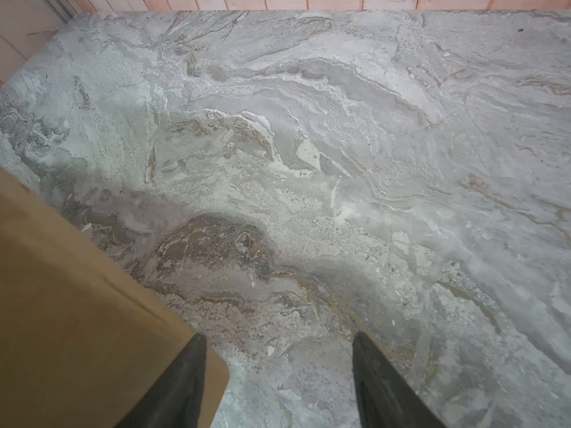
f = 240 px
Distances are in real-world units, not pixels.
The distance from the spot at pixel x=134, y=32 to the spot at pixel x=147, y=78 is 15.8 centimetres.
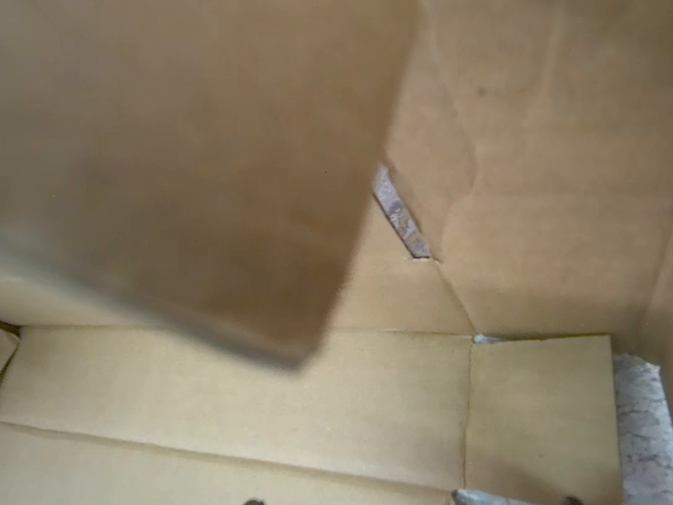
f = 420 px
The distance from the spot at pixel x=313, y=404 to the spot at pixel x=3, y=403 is 19.8 centimetres.
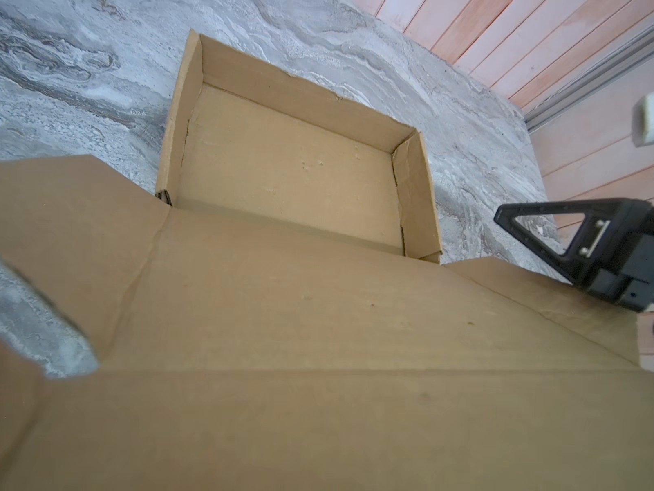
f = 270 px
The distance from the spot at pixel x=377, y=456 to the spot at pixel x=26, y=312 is 23.8 centimetres.
